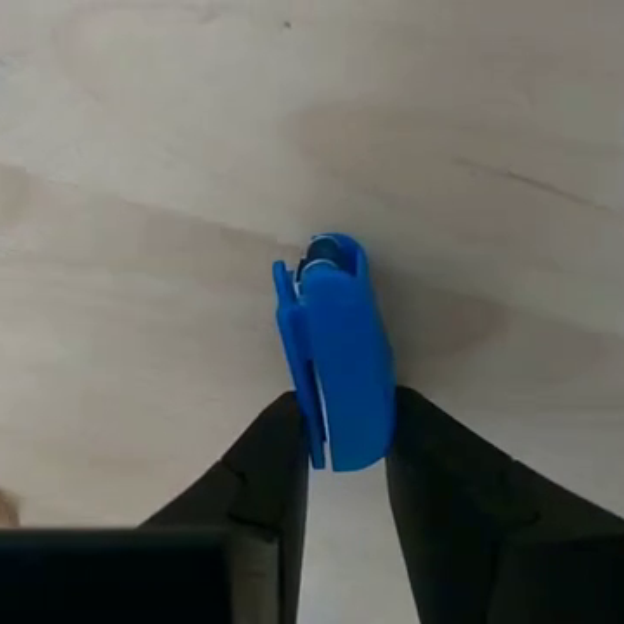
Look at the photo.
Question: Exceeds 40 mm in width: the blue stapler at (335, 357)?
1: Yes
2: No
Answer: 2

Question: How long do you think the blue stapler at (335, 357) is?
1: 57 mm
2: 27 mm
3: 39 mm
Answer: 3

Question: If I'm looking through this camera, how far away is the blue stapler at (335, 357)?
1: 88 mm
2: 40 mm
3: 59 mm
Answer: 1

